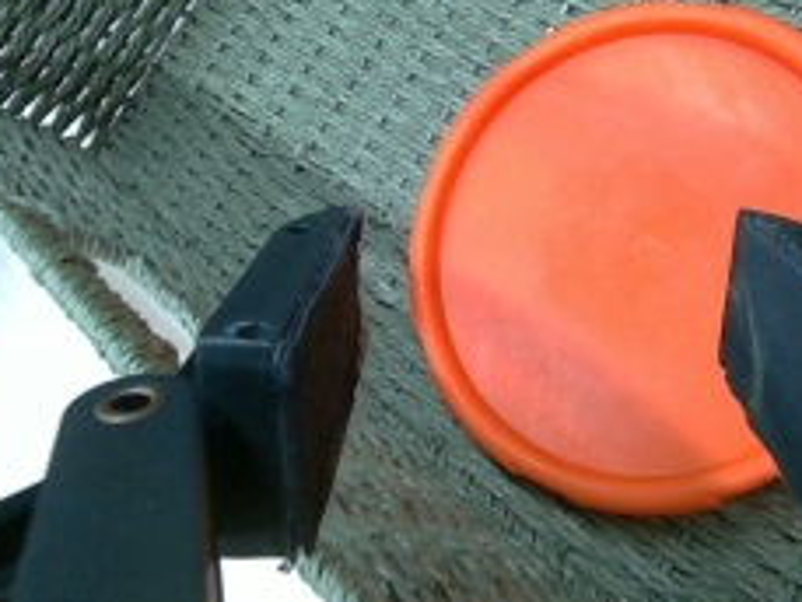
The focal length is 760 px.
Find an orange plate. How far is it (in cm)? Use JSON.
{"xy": [639, 243], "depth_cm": 22.7}
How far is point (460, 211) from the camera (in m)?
0.255
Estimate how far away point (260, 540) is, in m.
0.075
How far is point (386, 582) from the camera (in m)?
0.135
